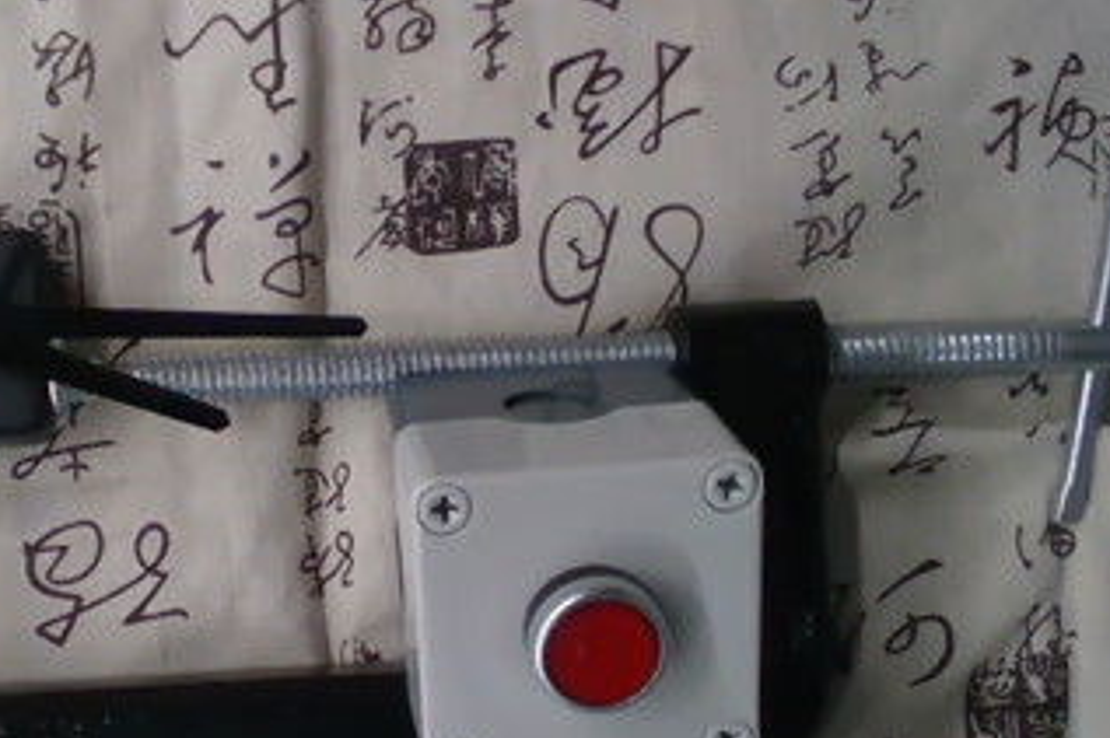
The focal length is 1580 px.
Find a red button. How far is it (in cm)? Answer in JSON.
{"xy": [600, 641], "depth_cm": 32.4}
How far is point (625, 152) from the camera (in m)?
0.42
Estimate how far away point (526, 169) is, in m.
0.42
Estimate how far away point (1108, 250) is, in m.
0.42
